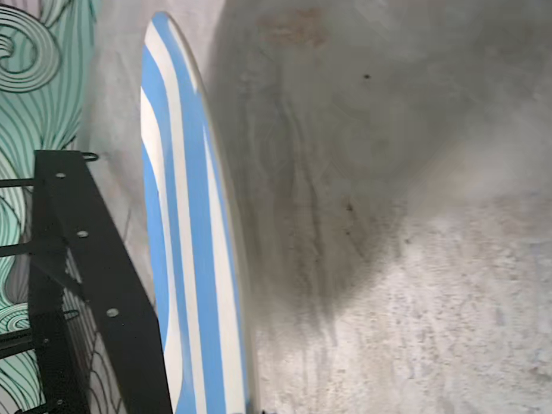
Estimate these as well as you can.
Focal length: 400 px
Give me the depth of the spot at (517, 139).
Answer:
Estimated at 5.7 in.
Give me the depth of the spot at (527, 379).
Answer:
Estimated at 5.8 in.
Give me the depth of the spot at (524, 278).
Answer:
Estimated at 5.7 in.
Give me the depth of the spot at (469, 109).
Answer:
Estimated at 6.2 in.
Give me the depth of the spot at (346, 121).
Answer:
Estimated at 7.8 in.
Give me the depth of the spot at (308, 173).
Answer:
Estimated at 8.6 in.
